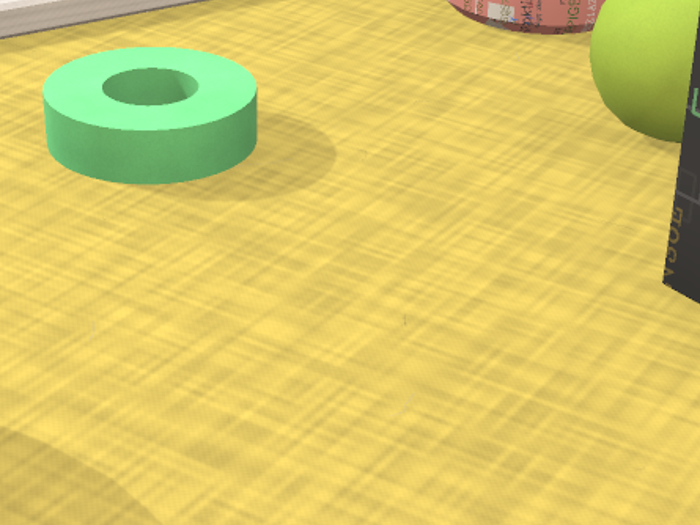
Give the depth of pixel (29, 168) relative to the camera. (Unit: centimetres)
54.2 centimeters.
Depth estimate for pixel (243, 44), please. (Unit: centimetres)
64.1 centimeters.
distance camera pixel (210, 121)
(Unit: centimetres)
53.2 centimeters.
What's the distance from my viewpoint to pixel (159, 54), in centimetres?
58.0 centimeters.
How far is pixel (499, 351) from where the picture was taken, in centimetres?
45.0 centimeters.
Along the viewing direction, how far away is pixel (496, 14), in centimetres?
65.5 centimeters.
